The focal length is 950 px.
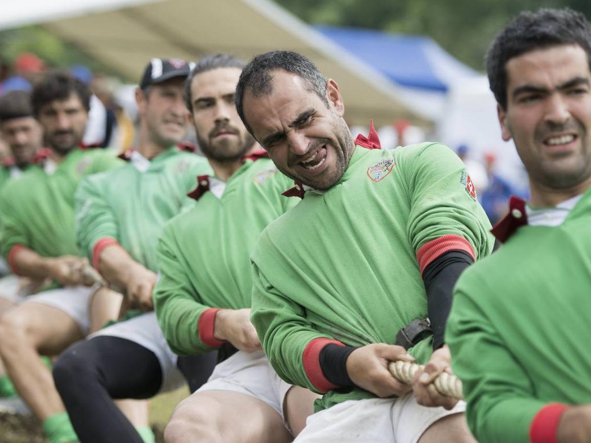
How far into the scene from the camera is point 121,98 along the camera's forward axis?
18.3m

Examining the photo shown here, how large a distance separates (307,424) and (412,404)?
0.44 m

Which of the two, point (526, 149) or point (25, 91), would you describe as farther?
point (25, 91)

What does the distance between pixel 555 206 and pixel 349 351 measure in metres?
0.79

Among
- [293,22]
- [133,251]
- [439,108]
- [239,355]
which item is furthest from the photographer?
[439,108]

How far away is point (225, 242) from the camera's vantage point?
12.8ft

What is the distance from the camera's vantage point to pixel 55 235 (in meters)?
5.75

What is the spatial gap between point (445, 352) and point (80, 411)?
2.03 metres

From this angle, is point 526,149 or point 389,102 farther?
point 389,102

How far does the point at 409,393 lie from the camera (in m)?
2.75

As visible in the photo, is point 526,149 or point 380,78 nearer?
point 526,149

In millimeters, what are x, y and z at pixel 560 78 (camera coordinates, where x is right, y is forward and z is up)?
(621, 2240, 335)

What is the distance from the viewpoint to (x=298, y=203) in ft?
10.7

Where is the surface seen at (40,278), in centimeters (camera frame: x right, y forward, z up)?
(-154, 574, -35)

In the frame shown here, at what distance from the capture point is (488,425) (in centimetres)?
222

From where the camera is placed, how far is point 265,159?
4135mm

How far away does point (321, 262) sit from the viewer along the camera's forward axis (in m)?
3.00

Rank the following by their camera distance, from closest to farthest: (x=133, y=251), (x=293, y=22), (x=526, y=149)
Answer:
(x=526, y=149)
(x=133, y=251)
(x=293, y=22)

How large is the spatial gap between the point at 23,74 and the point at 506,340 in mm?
11389

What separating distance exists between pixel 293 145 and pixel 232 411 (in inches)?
41.8

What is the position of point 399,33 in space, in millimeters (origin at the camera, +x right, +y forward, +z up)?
(3397, 31282, 6164)

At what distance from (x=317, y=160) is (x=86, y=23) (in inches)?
431

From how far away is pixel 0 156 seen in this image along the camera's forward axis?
8.56 m
